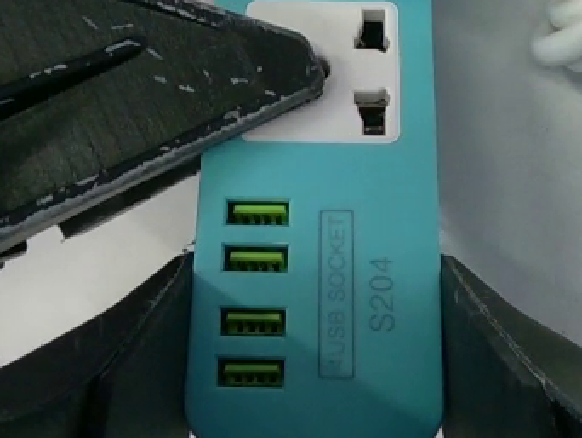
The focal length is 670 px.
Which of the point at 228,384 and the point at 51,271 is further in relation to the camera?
the point at 51,271

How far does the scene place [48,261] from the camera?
32.1 centimetres

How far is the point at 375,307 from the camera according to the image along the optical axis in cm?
12.8

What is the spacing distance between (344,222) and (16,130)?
0.209 ft

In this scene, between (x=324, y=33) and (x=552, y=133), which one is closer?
(x=324, y=33)

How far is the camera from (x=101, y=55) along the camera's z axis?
124 millimetres

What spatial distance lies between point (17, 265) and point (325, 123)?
0.813ft

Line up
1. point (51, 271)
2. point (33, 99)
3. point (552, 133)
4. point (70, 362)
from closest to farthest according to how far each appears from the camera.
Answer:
point (70, 362) → point (33, 99) → point (552, 133) → point (51, 271)

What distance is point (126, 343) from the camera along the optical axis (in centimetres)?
9.6

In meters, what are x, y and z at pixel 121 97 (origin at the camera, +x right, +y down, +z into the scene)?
(-0.032, -0.023, 0.126)

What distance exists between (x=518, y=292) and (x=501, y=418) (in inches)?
4.20

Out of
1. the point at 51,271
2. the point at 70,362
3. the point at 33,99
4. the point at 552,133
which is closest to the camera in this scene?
the point at 70,362

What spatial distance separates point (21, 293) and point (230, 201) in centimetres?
23.7

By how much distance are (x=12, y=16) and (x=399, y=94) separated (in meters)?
0.076

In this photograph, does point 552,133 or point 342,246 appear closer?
point 342,246

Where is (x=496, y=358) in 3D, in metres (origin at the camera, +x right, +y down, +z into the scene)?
(0.028, 0.019, 0.092)

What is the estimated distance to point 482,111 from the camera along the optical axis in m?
0.192

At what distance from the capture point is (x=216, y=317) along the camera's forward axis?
5.09 inches

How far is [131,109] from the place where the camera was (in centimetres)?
12.6

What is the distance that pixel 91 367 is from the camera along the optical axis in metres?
0.087

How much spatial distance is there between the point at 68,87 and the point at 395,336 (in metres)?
0.076

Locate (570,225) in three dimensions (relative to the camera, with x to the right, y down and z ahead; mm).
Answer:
(77, 2, 179)

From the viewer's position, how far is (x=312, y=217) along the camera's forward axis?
133 millimetres
